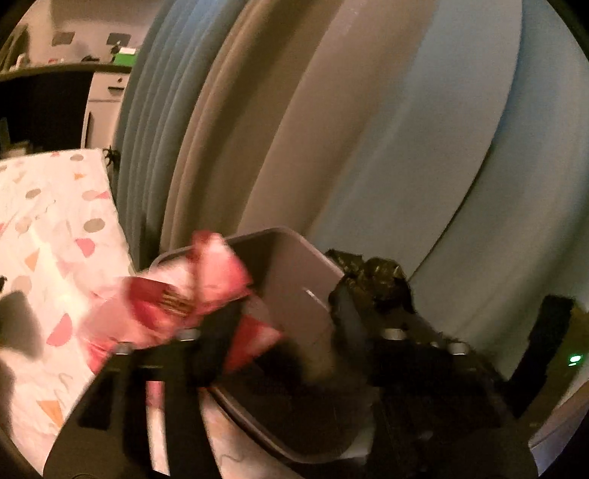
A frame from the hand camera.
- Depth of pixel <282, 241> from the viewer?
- roughly 13.8 in
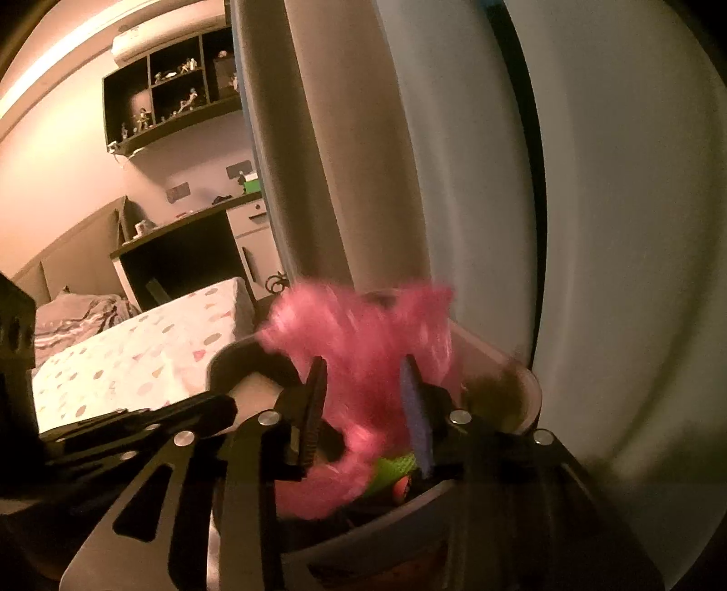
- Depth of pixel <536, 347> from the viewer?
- roughly 6.6 in
